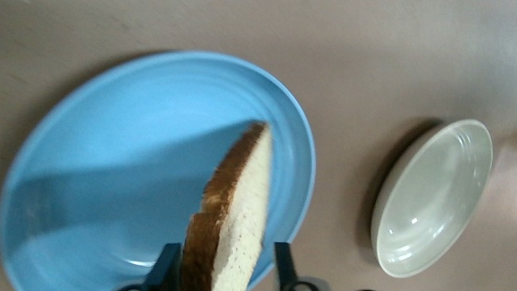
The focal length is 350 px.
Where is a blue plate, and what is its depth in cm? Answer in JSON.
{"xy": [107, 178], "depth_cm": 20.5}
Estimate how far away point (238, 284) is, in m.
0.188
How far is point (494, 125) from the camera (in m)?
0.457
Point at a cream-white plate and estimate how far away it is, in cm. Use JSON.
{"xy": [432, 189], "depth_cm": 41.7}
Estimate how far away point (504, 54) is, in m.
0.408
